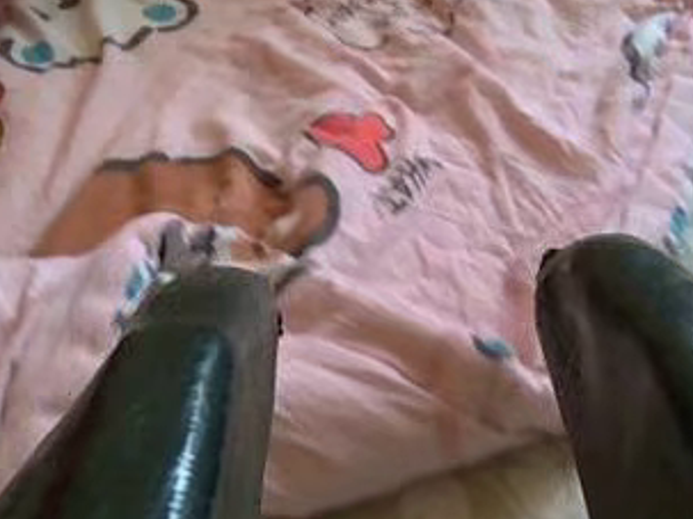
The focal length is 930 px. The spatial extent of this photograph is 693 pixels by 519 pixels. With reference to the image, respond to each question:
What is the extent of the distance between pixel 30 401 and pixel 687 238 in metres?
0.364

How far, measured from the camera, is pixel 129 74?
667 mm

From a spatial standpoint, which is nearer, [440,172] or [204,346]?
[204,346]

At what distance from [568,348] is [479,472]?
1.070 feet

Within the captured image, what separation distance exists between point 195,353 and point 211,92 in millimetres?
585

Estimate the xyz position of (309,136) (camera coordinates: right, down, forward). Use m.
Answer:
(-0.023, -0.078, 0.575)

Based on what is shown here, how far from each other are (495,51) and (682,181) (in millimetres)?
181

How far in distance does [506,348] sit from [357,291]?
0.261ft

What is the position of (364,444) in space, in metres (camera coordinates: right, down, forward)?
(0.008, 0.077, 0.380)

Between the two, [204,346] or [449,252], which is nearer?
[204,346]

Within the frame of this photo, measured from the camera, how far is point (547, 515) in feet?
1.289

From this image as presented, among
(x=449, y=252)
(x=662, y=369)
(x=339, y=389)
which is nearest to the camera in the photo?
(x=662, y=369)

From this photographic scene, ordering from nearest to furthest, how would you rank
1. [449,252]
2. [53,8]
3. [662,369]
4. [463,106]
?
[662,369] → [449,252] → [463,106] → [53,8]

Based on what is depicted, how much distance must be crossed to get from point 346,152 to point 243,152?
67 millimetres

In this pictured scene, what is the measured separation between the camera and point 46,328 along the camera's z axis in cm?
41.2

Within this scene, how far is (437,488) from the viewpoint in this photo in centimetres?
40.4

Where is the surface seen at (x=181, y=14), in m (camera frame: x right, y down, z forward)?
(-0.129, -0.193, 0.730)

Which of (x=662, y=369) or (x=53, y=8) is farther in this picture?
(x=53, y=8)

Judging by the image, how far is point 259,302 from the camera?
9.1 centimetres

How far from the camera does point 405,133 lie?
587mm

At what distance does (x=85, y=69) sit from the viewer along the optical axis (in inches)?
26.42

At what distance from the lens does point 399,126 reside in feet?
1.943

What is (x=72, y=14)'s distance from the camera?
2.406ft
